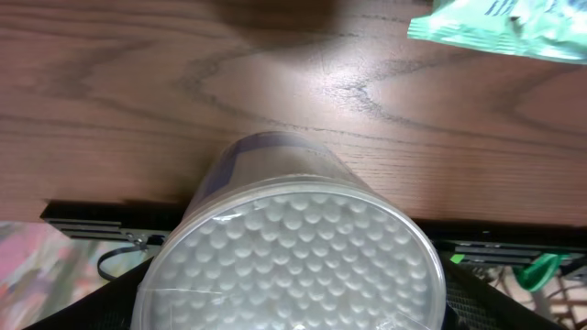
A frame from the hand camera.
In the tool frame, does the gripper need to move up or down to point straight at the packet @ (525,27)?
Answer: up
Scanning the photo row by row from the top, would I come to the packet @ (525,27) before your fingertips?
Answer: yes
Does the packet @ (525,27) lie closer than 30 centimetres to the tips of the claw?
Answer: yes
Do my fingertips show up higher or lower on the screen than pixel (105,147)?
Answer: lower
